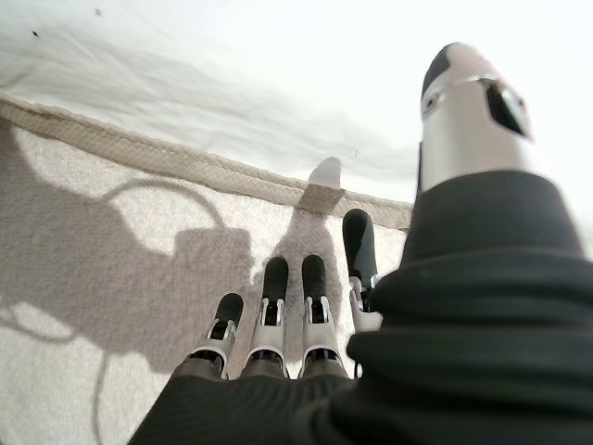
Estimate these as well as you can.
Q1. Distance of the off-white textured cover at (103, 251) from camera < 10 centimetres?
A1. no

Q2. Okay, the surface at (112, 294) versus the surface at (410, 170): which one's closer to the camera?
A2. the surface at (410, 170)

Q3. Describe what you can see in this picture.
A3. A black and silver robotic hand reaches over pale fabric in bright light, with dark shadows falling across the cloth.

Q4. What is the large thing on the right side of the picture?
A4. It is the thumb of a robotic hand, with black ribbed rubber and a silver section near its dark tip.

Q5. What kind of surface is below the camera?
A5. It is a pale, textured fabric with a bound edge, next to a smoother white sheet-like material.

